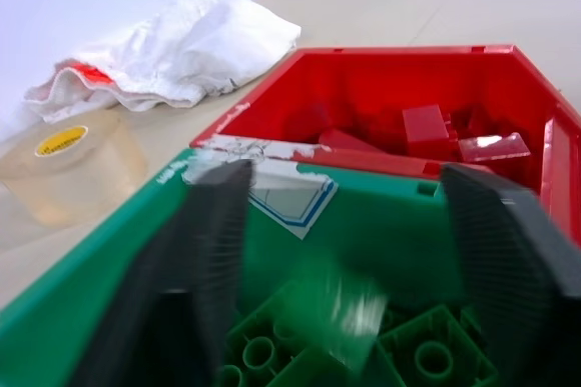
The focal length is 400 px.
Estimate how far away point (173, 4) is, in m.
0.603
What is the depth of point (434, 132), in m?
0.203
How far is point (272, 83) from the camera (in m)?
0.253
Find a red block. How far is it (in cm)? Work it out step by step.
Position in the image: (426, 129)
Edges: (405, 137), (448, 131)
Size in pixels = √((448 − 405)² + (137 − 131)²) = 43 px
Real size ≈ 2.2 cm
Distance = focal length × real size / size in pixels = 400 × 2.2 / 43 = 20.5 cm
